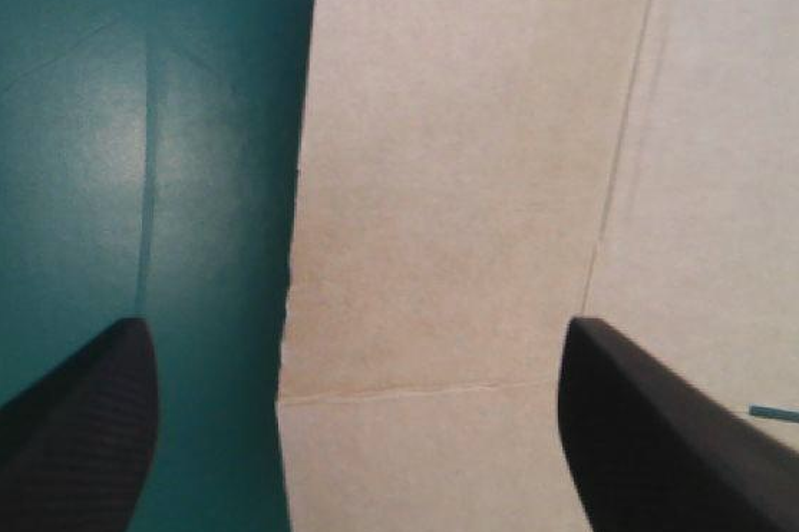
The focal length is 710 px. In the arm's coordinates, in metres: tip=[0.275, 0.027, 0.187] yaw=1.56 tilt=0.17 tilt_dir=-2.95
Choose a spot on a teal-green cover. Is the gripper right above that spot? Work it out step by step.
Teal-green cover: at (108, 26)
Spot straight below the gripper: (373, 239)
Error right in the image: about -0.084 m
Error up in the image: about 0.063 m
Image right, in the arm's axes = (cos(yaw), sin(yaw)) = (cos(1.56), sin(1.56)) = (0.011, 1.000)
Image up, in the arm's axes = (-sin(yaw), cos(yaw)) = (-1.000, 0.011)
Move = error right * image right + error up * image up = -0.084 * (0.011, 1.000) + 0.063 * (-1.000, 0.011) = (-0.064, -0.083) m
Target = tip + move = (0.275, 0.027) + (-0.064, -0.083) = (0.211, -0.056) m
Distance to move = sqrt((-0.064)^2 + (-0.083)^2) = 0.105 m
Lined up (within 0.02 m)? 0.105 >= 0.02, so no
